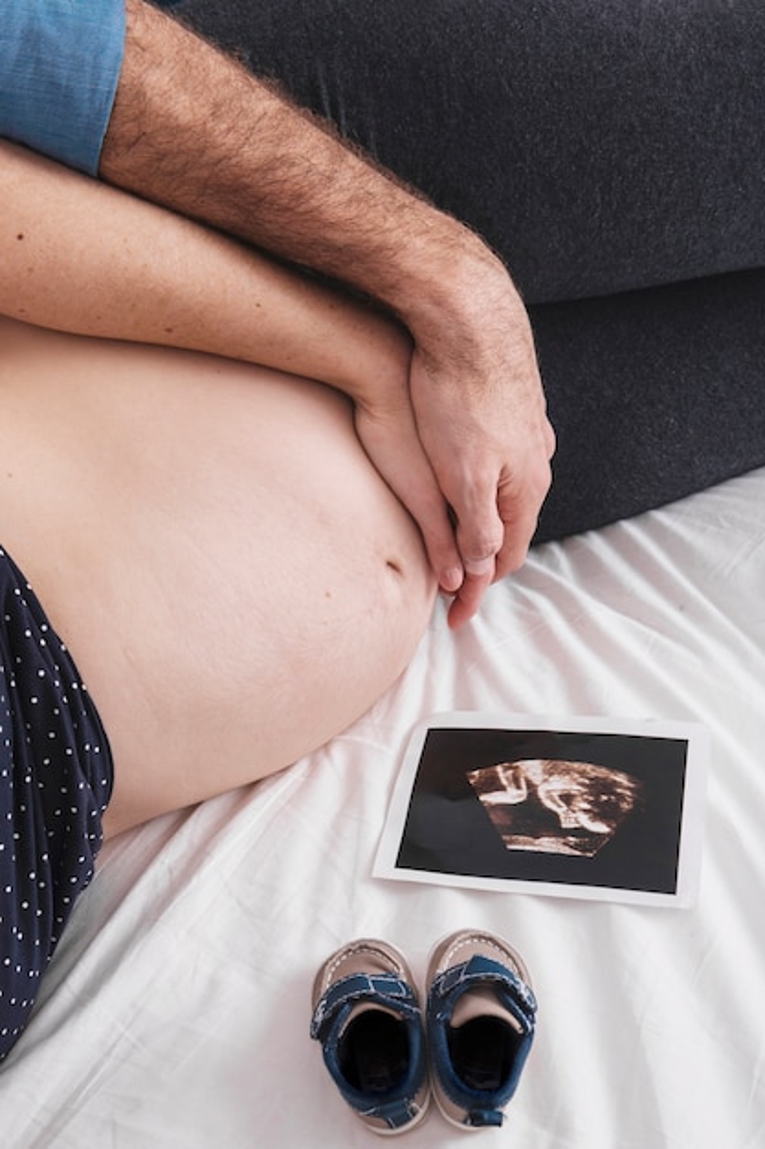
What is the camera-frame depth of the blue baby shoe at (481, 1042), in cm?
77.9
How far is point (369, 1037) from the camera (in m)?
0.801
